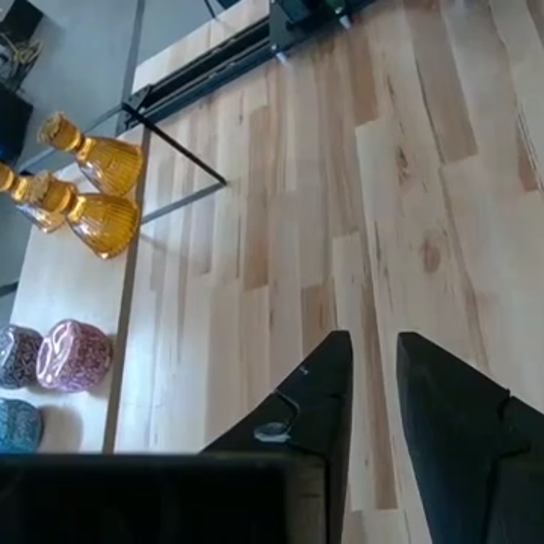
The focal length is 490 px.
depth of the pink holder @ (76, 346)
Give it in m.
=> 0.415 meters
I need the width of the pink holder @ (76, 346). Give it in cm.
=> 6.2 centimeters
